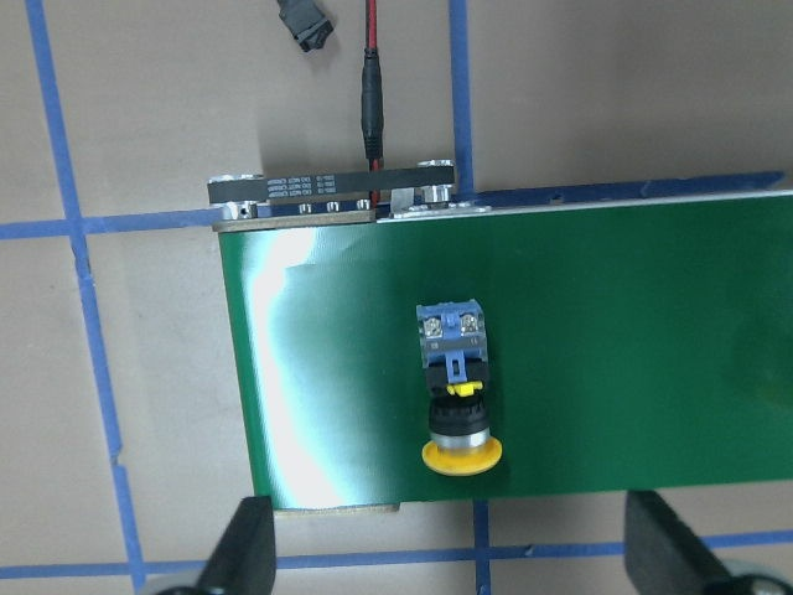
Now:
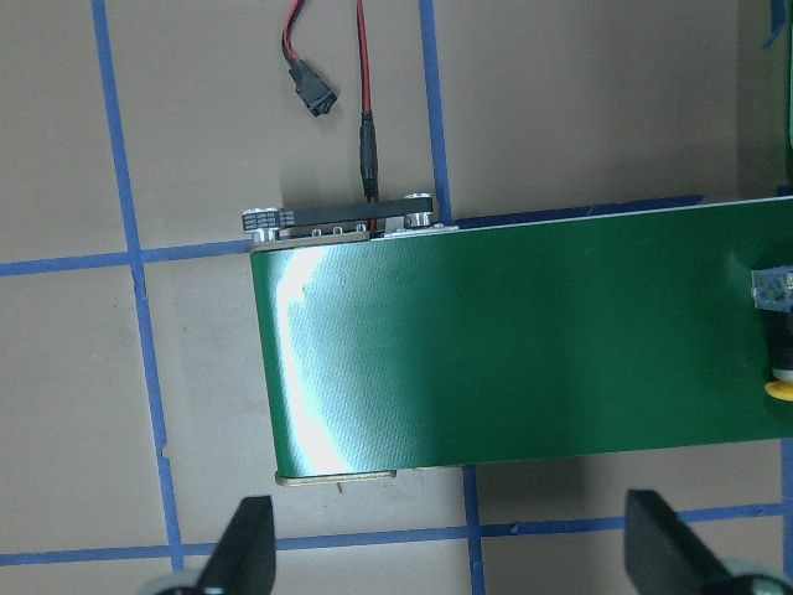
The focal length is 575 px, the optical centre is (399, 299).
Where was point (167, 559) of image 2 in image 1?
[127, 577]
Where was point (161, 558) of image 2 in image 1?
[120, 576]
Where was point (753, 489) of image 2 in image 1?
out of view
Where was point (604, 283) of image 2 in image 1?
[671, 285]
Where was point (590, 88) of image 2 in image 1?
[656, 28]
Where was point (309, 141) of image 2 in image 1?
[295, 85]
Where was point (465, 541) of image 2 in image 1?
[472, 563]
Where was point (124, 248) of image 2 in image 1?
[61, 215]
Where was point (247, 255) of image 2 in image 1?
[215, 233]
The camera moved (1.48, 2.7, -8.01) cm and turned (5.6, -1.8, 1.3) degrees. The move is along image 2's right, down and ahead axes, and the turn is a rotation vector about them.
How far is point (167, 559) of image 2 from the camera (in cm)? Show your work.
Match in image 1: (127, 577)
Lens distortion: small
Without the rotation = (127, 577) rotated by (-5.6, 1.8, -1.3) degrees = (142, 652)
Disparity in y = 652 - 559 = 93 px
Pixels from centre = 652 - 299 = 353 px
Depth = (focal length * move down - pixels from centre * move ahead) / disparity = (575 * 2.7 - 353 * (-8.01)) / 93 = (1552.5 - (-2827.53)) / 93 = 4380.03 / 93 = 47.1 cm
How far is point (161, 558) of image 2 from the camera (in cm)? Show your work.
Match in image 1: (120, 576)
Lens distortion: small
Without the rotation = (120, 576) rotated by (-5.6, 1.8, -1.3) degrees = (135, 651)
Disparity in y = 651 - 558 = 93 px
Pixels from centre = 651 - 299 = 352 px
Depth = (focal length * move down - pixels from centre * move ahead) / disparity = (575 * 2.7 - 352 * (-8.01)) / 93 = (1552.5 - (-2819.52)) / 93 = 4372.02 / 93 = 47.0 cm
